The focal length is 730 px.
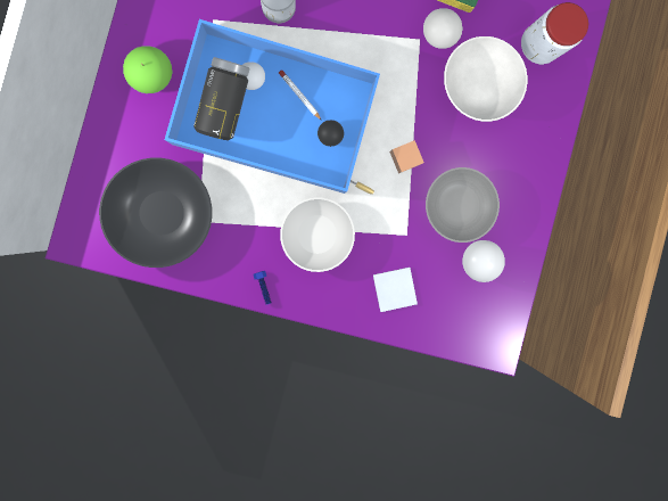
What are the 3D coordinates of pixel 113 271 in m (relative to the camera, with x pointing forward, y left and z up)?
(1.248, 0.367, -0.034)

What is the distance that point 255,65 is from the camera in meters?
1.202

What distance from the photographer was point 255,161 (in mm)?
1247

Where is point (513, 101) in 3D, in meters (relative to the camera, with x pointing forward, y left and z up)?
(1.235, -0.309, 0.256)

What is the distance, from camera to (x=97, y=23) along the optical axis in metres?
1.352

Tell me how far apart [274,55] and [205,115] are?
0.177 m

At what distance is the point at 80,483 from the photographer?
6.156 feet

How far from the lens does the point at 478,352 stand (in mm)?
1281

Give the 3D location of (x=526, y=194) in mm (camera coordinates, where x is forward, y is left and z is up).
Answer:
(1274, -340, 99)

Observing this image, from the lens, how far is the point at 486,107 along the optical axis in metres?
1.256

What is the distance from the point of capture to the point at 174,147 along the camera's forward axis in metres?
1.244

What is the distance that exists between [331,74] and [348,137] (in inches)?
4.37

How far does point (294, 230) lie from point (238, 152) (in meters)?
0.163

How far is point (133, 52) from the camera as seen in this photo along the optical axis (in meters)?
1.175

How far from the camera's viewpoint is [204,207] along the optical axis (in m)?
1.222
